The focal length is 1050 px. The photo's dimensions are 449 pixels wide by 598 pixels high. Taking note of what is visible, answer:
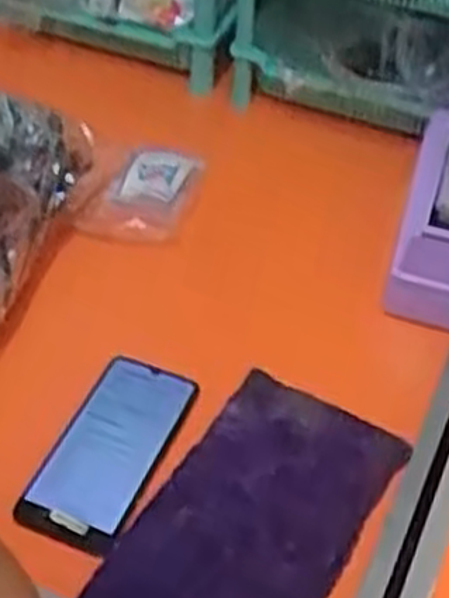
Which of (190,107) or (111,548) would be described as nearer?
(111,548)

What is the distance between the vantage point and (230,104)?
1.110 meters

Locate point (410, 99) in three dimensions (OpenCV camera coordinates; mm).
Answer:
(178, -192, 1014)

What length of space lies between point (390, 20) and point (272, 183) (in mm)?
200

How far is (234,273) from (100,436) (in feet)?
0.864

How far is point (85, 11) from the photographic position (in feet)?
3.681

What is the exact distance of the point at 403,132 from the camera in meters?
1.068

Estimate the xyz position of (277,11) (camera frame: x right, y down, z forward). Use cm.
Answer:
(5.2, -28.1, 102.7)

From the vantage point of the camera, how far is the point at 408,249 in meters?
0.856

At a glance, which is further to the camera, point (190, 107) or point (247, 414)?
point (190, 107)

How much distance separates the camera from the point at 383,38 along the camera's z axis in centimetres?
103.0

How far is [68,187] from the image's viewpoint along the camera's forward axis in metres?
0.908

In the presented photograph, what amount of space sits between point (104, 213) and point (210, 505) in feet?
1.026

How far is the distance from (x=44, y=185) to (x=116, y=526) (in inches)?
11.64

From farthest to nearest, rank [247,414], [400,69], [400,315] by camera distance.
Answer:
[400,69], [400,315], [247,414]

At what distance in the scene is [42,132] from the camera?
88.3 cm

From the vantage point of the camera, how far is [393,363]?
2.921 feet

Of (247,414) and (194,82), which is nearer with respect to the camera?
(247,414)

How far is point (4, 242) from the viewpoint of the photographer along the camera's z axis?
2.703 ft

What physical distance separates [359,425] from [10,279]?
0.298m

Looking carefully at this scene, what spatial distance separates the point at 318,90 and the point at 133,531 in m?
0.507

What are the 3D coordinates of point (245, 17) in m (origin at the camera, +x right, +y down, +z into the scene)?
(0.021, -0.280, 1.044)

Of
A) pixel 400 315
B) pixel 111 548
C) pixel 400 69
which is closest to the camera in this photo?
pixel 111 548
